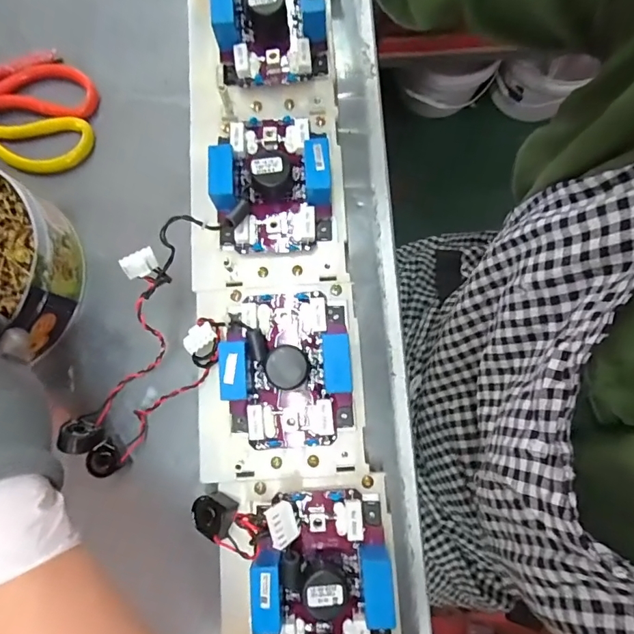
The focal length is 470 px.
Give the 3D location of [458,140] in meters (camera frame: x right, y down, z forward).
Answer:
(0.363, -0.454, 1.194)

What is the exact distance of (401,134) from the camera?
1.20m

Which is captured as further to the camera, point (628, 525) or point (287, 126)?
point (287, 126)

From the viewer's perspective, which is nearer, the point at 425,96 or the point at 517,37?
the point at 517,37

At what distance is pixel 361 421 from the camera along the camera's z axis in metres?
0.31

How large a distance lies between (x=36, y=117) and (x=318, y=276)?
0.27 meters

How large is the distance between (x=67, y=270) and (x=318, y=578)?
26.5cm

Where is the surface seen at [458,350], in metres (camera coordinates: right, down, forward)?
(0.098, 0.023, 0.328)

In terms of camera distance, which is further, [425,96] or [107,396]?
[425,96]

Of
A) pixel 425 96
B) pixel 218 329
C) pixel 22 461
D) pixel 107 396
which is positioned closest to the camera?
pixel 22 461

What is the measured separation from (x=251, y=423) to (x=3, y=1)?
0.41 m

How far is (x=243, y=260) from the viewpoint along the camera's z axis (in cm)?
33.1

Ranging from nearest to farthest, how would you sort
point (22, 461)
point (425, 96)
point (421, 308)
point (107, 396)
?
point (22, 461), point (107, 396), point (421, 308), point (425, 96)

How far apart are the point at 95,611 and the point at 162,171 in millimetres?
305

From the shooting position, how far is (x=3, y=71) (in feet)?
1.22

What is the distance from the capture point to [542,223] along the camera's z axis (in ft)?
0.79

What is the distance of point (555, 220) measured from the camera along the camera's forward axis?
0.764 feet

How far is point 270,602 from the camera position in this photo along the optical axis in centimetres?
26.8

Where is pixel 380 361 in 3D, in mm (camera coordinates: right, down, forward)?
(47, 32, 349)

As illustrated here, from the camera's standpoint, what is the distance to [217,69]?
0.35m

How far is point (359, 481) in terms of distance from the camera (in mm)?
309

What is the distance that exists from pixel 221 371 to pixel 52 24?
0.34 meters

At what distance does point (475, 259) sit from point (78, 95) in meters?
0.40
